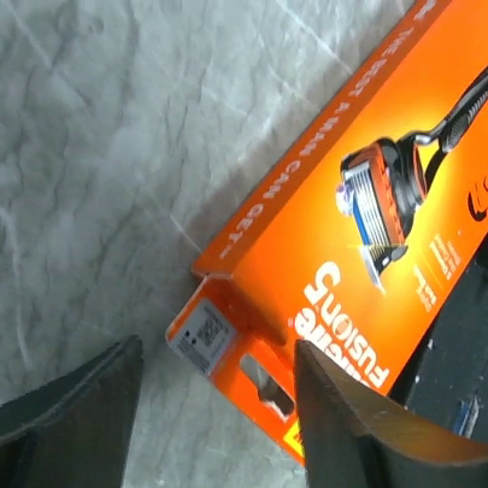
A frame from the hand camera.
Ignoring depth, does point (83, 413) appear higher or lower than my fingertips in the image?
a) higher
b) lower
b) lower
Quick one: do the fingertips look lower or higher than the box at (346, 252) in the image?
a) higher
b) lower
b) lower
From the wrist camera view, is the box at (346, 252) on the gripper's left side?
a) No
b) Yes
a) No
